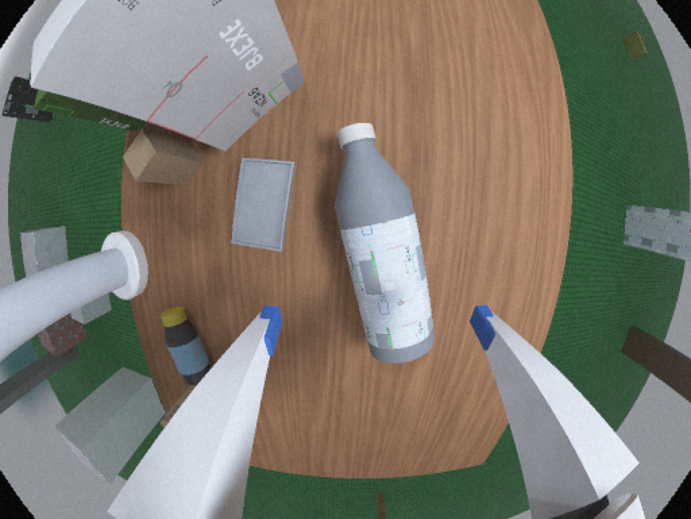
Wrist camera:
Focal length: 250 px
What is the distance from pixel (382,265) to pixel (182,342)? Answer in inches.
9.0 inches

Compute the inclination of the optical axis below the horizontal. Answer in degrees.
78°

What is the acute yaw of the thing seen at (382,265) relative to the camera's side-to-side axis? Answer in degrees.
76°

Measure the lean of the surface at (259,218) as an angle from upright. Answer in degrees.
90°

